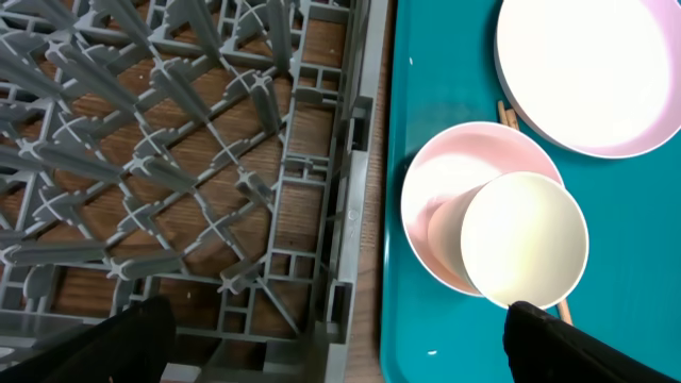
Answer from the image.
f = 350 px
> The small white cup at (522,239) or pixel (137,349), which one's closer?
pixel (137,349)
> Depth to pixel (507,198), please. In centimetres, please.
21.5 cm
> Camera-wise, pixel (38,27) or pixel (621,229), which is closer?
pixel (38,27)
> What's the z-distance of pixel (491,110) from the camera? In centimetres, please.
29.8 cm
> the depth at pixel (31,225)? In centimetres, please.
24.5 cm
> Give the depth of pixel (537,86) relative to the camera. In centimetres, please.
29.6 cm
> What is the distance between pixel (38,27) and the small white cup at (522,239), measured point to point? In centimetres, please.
36.6 cm
